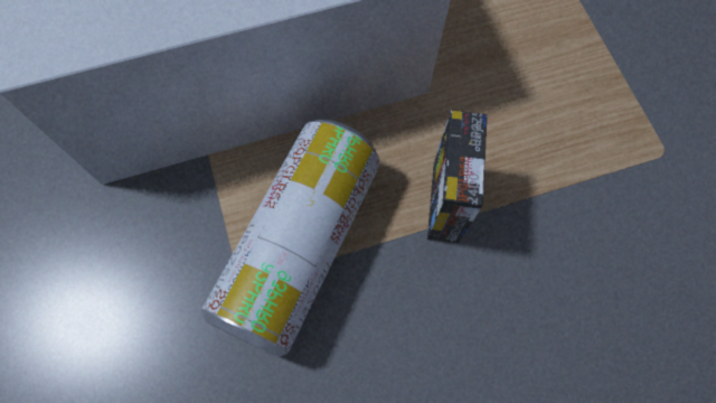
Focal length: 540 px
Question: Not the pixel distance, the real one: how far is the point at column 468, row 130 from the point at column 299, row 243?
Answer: 11 centimeters

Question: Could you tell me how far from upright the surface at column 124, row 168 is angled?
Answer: 0°

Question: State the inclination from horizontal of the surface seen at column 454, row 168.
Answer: 0°

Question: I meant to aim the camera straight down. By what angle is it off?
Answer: 21°

